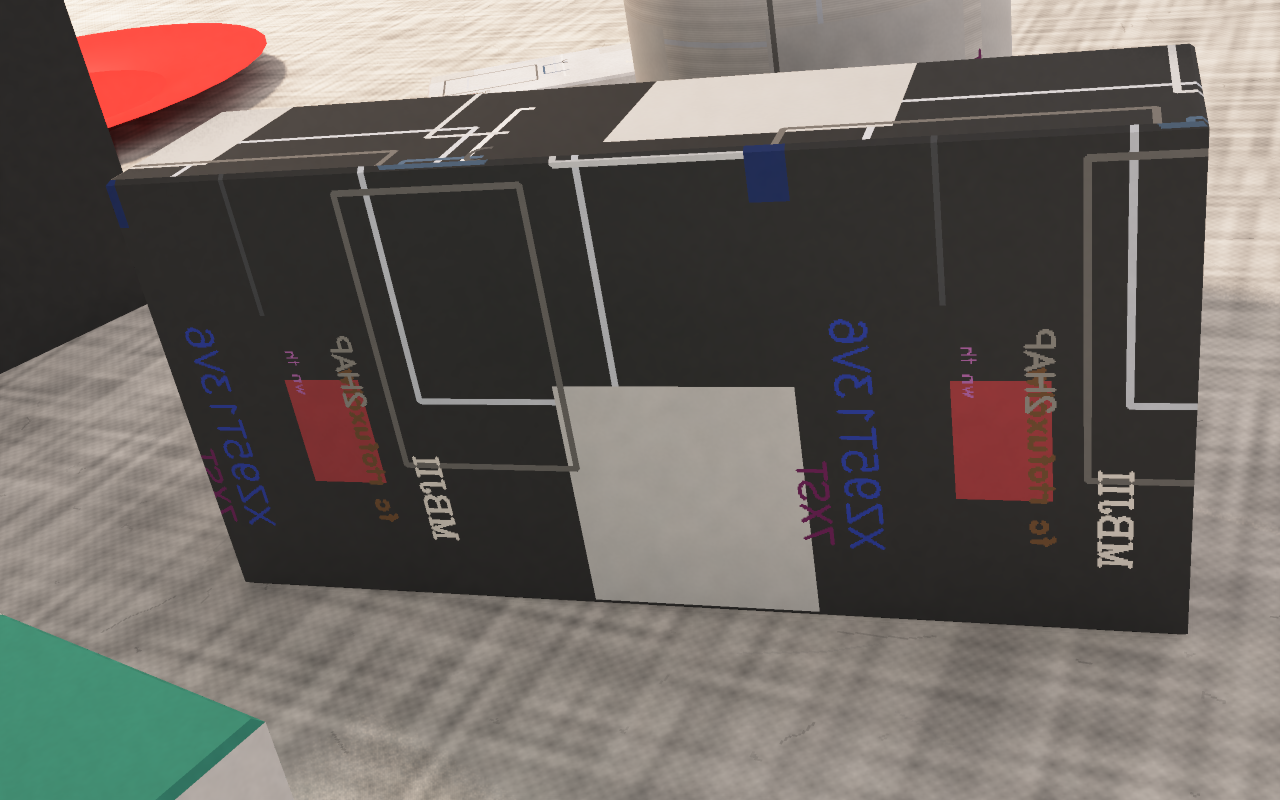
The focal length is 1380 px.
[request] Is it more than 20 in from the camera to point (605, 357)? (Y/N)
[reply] N
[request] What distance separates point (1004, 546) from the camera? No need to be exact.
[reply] 9 in
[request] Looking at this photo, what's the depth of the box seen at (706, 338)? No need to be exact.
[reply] 9 in
